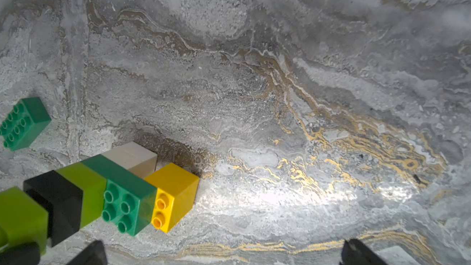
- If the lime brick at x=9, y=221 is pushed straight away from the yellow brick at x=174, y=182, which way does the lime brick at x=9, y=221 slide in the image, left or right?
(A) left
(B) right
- (A) left
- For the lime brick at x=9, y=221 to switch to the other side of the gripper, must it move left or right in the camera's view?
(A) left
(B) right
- (B) right
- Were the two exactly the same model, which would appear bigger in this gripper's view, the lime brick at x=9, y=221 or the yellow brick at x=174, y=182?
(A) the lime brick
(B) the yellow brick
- (A) the lime brick
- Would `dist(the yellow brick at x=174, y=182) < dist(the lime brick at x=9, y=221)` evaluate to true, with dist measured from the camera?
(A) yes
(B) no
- (B) no
